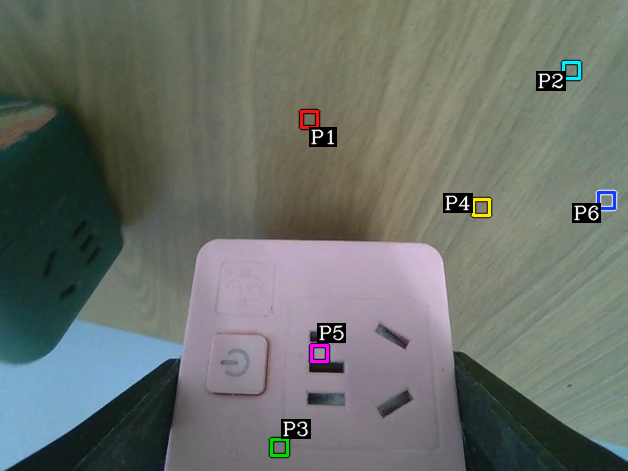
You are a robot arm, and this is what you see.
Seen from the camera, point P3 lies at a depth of 7.4 cm.
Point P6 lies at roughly 10.3 cm from the camera.
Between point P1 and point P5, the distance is 5.9 cm.
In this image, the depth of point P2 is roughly 8.2 cm.
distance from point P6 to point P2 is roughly 4.1 cm
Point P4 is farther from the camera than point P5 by 3.1 cm.
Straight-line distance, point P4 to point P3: 8.4 cm.
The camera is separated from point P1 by 10.1 cm.
